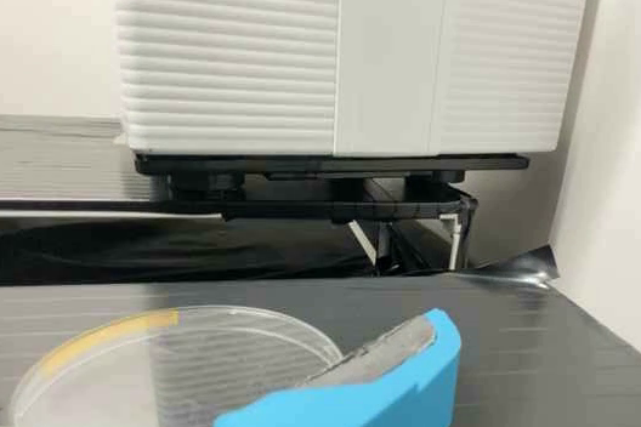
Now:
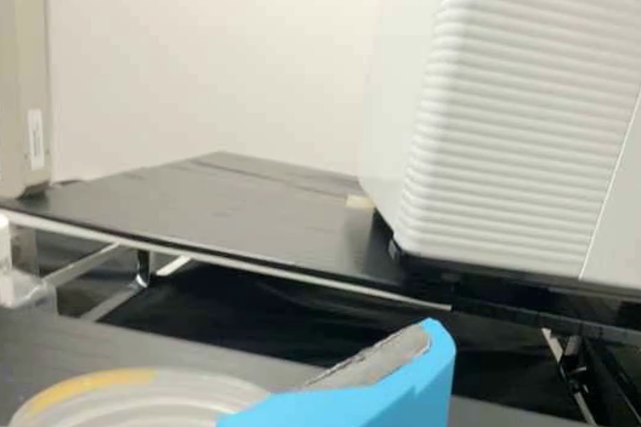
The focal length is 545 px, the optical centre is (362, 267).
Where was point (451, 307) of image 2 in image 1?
[222, 215]
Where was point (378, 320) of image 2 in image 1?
[189, 265]
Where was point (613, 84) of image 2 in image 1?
out of view
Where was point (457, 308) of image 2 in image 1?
[232, 216]
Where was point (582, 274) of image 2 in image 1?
[335, 149]
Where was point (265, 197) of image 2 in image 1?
[11, 147]
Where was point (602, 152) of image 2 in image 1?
[320, 13]
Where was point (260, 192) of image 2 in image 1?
[6, 144]
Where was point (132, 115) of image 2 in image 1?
out of view
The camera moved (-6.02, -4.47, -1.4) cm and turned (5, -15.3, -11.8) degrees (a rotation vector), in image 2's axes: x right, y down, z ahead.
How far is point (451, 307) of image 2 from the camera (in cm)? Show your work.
Match in image 1: (222, 215)
Lens distortion: small
With the camera's turn undone = (222, 215) rotated by (-5, 15.3, 11.8) degrees = (378, 252)
Shift in x = 378 - 451 = -73 px
Pixels from centre = 378 - 362 = 16 px
Depth = (focal length * move right - pixels from centre * move ahead) / shift = (545 * (-6.02) - 16 * (-1.4)) / (-73) = (-3280.9 - (-22.4)) / (-73) = -3258.5 / (-73) = 44.6 cm
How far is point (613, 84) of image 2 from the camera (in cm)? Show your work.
Match in image 1: out of view, so can't triangulate
Estimated depth ~ 33.8 cm
